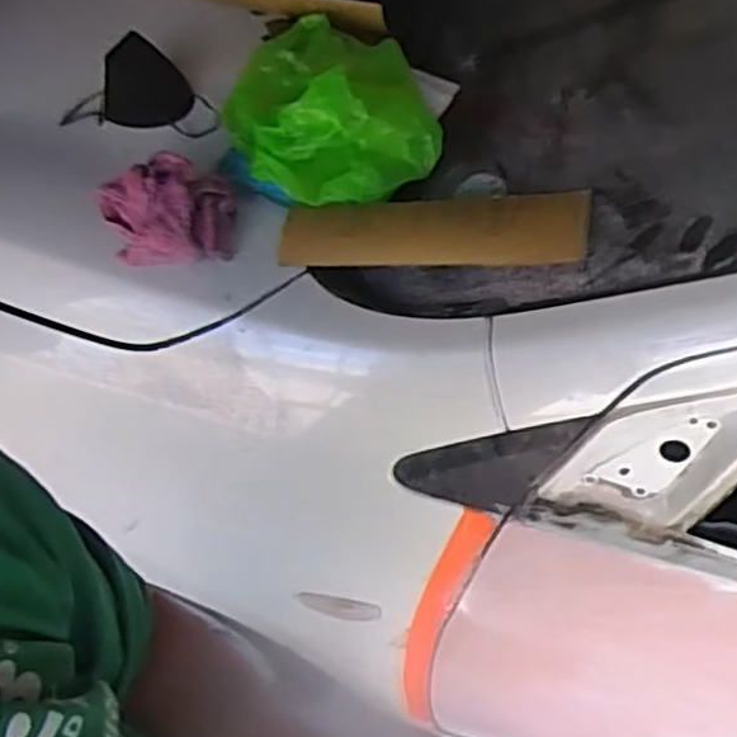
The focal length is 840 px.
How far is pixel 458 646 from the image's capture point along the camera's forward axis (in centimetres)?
92.3

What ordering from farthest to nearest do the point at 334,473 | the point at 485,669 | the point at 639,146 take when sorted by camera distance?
the point at 485,669
the point at 334,473
the point at 639,146

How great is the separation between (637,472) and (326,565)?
1.129ft

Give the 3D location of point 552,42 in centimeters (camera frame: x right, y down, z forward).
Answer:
(20.3, -36.0, 92.1)

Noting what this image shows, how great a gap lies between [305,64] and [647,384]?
0.508m

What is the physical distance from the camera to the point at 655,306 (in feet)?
2.089

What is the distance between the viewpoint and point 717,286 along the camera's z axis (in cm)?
61.7

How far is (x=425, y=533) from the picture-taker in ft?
2.665

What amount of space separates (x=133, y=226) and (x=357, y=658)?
0.568m

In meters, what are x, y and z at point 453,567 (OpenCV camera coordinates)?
(0.082, 0.193, 0.822)

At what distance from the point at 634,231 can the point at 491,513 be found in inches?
10.85

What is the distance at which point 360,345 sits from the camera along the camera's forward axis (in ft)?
2.453

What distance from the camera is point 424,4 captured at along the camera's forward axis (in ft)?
3.709

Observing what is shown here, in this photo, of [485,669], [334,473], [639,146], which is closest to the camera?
[639,146]

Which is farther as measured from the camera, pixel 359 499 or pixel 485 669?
pixel 485 669

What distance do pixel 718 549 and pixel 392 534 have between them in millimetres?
294

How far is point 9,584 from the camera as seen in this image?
0.926 feet

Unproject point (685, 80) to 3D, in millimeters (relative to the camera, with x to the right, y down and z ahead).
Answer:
(287, -261, 759)

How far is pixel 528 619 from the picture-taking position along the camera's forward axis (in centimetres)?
83.6

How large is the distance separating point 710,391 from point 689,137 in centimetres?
22.5

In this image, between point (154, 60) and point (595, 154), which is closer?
point (595, 154)

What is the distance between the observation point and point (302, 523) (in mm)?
863
